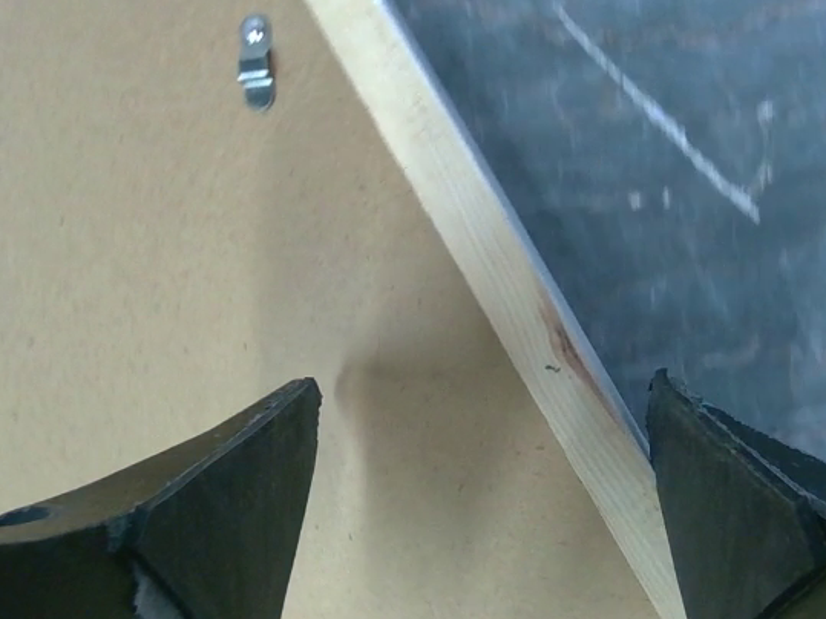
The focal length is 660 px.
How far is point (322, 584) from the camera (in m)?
0.18
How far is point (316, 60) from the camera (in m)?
0.17
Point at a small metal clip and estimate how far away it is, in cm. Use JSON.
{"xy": [258, 46], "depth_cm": 16.8}
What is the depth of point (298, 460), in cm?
13.2
